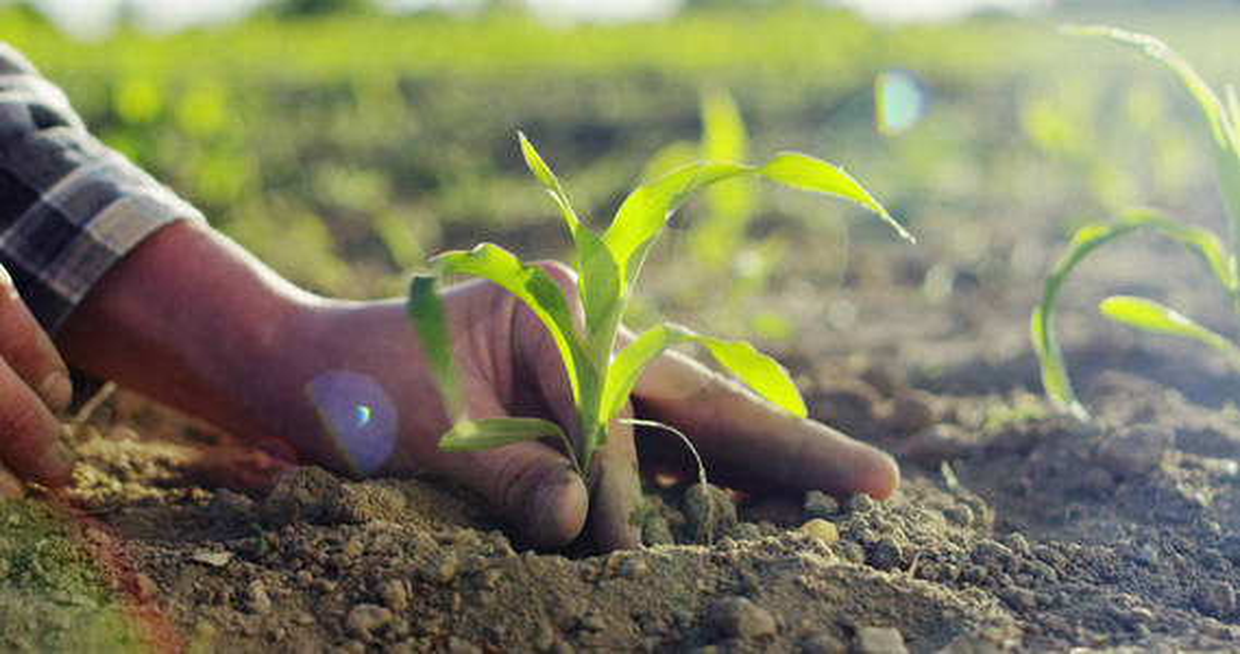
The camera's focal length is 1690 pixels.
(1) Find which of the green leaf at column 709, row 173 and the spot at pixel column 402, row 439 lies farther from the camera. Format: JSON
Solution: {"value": "spot at pixel column 402, row 439"}
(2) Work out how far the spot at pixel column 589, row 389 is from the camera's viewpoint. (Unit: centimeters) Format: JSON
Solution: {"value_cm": 49.8}
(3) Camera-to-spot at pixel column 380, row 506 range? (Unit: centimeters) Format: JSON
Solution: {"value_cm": 49.7}
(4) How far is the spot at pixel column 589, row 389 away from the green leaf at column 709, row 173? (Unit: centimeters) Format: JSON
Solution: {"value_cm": 7.5}
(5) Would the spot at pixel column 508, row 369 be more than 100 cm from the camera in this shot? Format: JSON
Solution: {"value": false}
